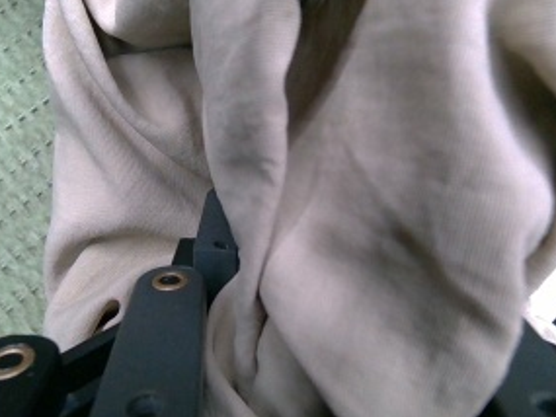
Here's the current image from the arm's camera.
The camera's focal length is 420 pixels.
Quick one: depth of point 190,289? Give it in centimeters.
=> 7.8 centimetres
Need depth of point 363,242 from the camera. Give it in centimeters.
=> 6.3 centimetres
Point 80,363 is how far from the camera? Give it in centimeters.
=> 6.9 centimetres
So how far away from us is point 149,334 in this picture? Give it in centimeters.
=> 6.5 centimetres
